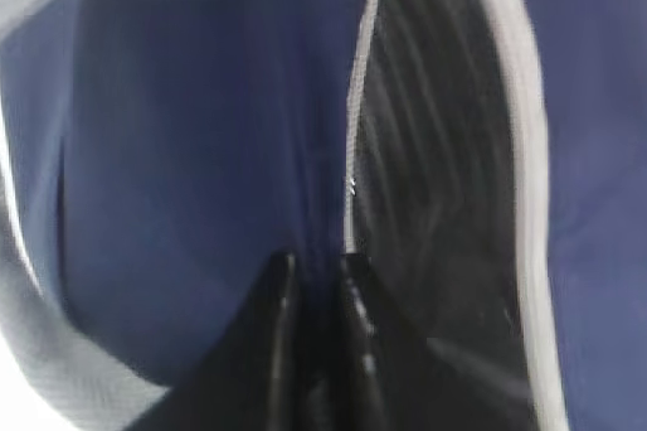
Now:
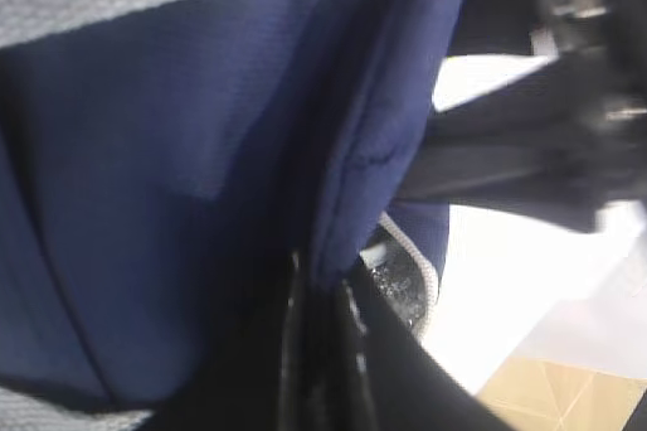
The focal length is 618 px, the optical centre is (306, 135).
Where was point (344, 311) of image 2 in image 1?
on the gripper
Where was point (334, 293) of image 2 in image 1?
on the gripper
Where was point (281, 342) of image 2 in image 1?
on the gripper
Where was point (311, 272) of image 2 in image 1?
on the gripper
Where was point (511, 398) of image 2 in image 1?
out of view
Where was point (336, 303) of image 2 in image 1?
on the gripper
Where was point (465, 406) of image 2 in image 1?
on the gripper
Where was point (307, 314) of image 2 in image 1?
on the gripper
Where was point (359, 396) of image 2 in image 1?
on the gripper
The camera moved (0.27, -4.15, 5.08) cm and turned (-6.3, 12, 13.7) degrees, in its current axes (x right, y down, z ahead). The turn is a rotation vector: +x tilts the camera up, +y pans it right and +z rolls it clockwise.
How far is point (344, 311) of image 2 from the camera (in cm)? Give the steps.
Match in image 1: it moves with the camera, so can't triangulate
Estimated depth ≈ 9.3 cm
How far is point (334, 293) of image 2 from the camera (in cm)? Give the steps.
Match in image 1: it moves with the camera, so can't triangulate
Estimated depth ≈ 10.0 cm
